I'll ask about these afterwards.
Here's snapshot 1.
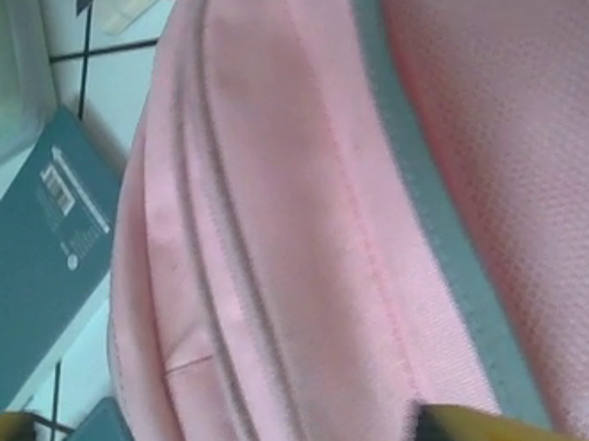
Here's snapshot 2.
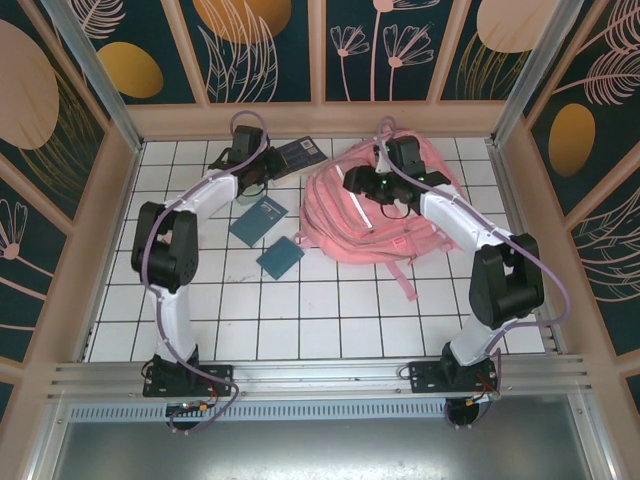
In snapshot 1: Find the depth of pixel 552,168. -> About 15.7 cm from the camera.
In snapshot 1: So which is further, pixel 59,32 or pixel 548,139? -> Pixel 59,32 is more distant.
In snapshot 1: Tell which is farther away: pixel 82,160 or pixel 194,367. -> Pixel 82,160.
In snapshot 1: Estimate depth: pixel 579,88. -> Looks like 15.4 cm.
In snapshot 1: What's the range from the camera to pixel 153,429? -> Its depth is about 21.7 cm.
